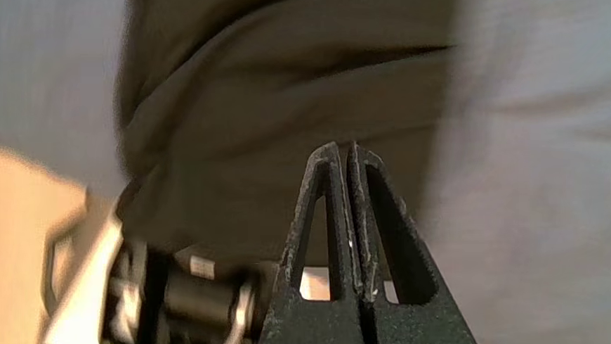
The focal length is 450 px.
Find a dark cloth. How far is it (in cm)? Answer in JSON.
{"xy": [287, 53], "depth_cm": 31.0}
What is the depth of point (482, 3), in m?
0.329
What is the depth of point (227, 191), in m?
0.340
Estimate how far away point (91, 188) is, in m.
0.401
